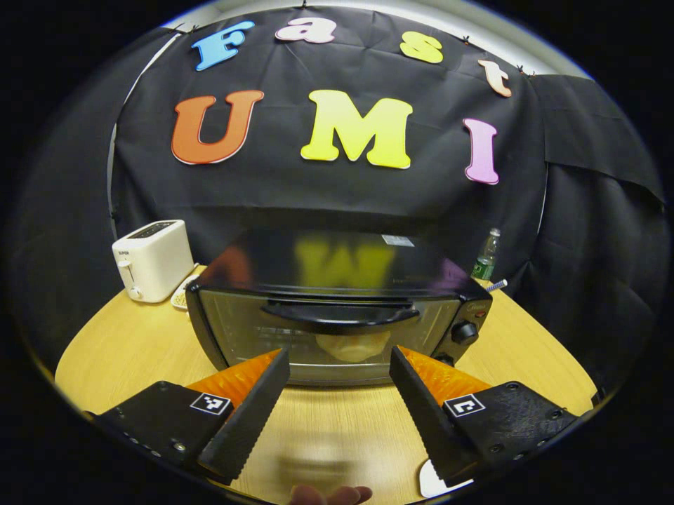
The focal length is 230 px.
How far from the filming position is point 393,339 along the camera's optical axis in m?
0.210

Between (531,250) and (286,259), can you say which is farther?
(531,250)

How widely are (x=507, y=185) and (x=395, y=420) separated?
893mm

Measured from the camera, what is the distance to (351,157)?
1.979 feet

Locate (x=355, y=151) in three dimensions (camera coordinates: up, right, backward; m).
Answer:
(0.340, 0.052, -0.599)

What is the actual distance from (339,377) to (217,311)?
17.1 cm

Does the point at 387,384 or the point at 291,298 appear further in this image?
the point at 387,384

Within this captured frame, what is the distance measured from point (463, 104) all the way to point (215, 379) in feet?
3.150

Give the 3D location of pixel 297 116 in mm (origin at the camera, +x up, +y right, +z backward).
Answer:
(457, -122, -545)

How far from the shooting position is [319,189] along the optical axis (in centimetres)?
61.7

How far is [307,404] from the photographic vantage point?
8.80 inches

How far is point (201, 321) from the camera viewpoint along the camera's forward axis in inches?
7.16

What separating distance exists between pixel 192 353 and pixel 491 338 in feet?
1.792

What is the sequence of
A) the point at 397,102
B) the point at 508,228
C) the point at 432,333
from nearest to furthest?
the point at 432,333
the point at 397,102
the point at 508,228

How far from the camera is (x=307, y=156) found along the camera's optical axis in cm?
58.7

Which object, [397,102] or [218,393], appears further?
[397,102]

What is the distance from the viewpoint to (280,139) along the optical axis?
1.841 feet

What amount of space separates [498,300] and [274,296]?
57.6 centimetres

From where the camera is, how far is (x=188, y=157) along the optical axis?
1.709ft

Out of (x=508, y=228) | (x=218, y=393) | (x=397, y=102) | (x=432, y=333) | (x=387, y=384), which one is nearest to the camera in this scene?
(x=218, y=393)

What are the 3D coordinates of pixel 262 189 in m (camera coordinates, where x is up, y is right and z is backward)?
(0.204, -0.214, -0.595)

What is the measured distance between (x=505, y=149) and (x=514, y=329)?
0.713 meters

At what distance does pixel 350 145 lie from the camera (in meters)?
0.592
